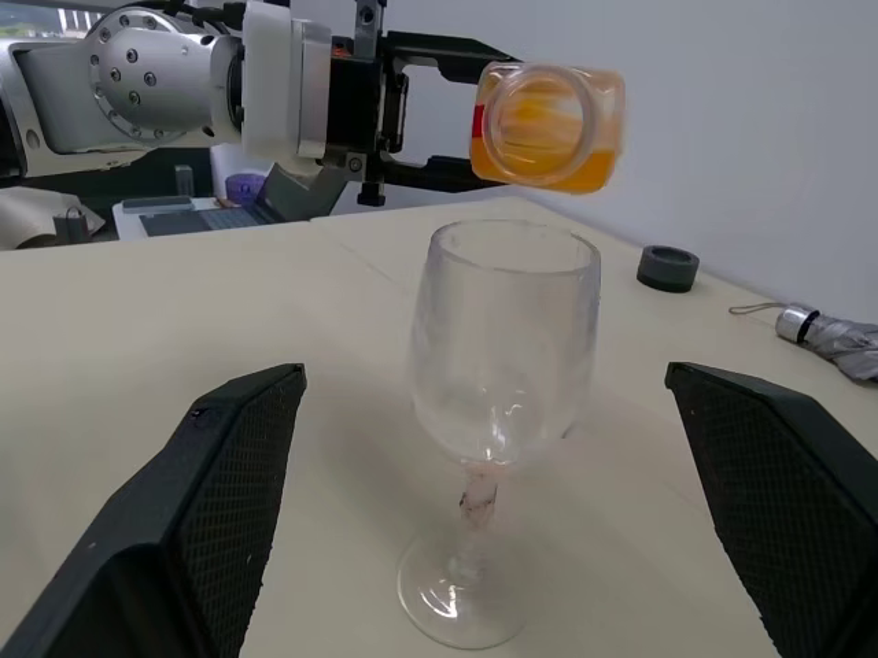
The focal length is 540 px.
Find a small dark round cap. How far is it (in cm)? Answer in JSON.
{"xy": [668, 267], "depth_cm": 62.3}
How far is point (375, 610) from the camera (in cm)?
24.9
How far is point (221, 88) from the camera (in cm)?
24.3
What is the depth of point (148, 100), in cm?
24.9
